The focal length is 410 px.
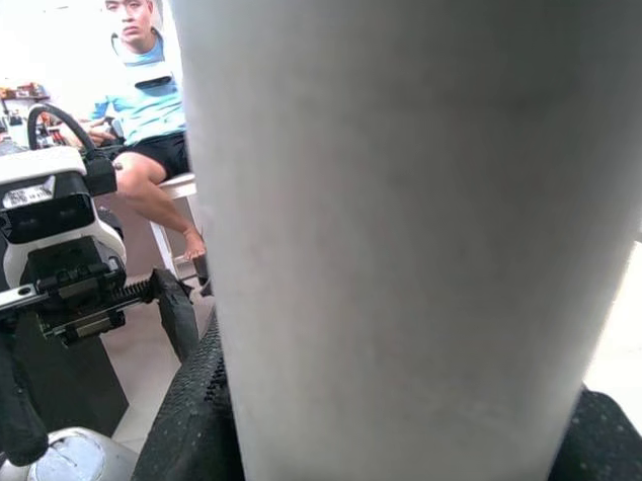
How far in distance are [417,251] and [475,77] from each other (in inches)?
0.71

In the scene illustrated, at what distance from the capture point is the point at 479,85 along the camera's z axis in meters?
0.04

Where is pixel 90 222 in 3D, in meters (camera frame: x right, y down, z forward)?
(-0.130, -0.010, 0.232)

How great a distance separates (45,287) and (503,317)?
0.24 metres

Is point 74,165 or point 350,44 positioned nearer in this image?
point 350,44

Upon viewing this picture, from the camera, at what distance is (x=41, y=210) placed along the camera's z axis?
20.4 cm

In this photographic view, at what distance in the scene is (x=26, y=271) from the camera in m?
0.23

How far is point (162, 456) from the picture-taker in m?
0.06

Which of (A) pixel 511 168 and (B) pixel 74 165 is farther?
(B) pixel 74 165

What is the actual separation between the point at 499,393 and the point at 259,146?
0.04 m

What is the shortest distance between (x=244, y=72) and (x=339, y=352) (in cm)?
3.4

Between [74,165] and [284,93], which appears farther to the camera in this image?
[74,165]

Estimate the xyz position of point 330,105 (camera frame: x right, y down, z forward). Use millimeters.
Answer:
(1, -13, 41)

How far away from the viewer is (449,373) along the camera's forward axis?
0.169 ft

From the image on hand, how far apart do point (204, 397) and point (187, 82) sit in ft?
0.15

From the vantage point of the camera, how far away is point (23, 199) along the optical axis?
0.20m

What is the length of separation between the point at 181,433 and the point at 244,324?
0.02 meters

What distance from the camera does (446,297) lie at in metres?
0.05

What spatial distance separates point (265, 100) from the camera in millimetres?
43

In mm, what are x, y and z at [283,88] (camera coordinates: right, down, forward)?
(-4, -16, 42)

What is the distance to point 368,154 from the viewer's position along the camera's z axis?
42 millimetres
